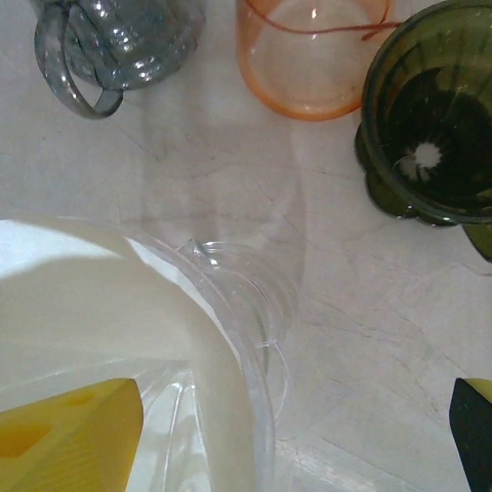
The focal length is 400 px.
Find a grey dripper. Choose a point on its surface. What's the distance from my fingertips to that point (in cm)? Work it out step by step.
Where the fingertips would meet: pixel (296, 399), depth ≈ 9.3 cm
Grey dripper: pixel (122, 42), depth ≈ 23.5 cm
Forward = object depth − fingertip depth = 23.5 − 9.3 = 14.2 cm
Right of the fingertips ≈ -10.0 cm
Down from the fingertips ≈ -15.5 cm
Straight-line distance = √(forward² + right² + down²) = √(14.2² + (-10.0)² + (-15.5)²) = 23.3 cm
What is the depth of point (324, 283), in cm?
26.6
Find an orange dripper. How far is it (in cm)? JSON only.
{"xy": [311, 62], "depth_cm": 27.4}
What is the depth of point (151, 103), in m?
0.281
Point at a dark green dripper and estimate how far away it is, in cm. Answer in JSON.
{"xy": [475, 114], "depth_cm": 23.4}
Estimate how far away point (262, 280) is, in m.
0.269
